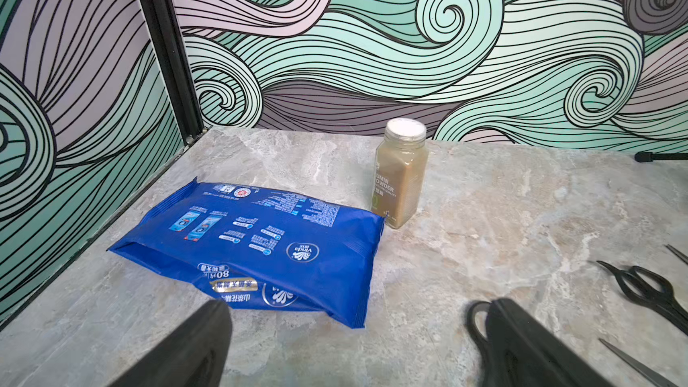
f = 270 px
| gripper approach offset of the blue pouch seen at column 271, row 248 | 0.111 metres |
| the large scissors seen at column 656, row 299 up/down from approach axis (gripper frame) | down 0.127 metres |
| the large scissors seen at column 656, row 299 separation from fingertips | 0.314 metres |
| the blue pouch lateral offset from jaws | left 0.074 metres |
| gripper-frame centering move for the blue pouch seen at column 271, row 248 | left 0.074 metres, down 0.080 metres |
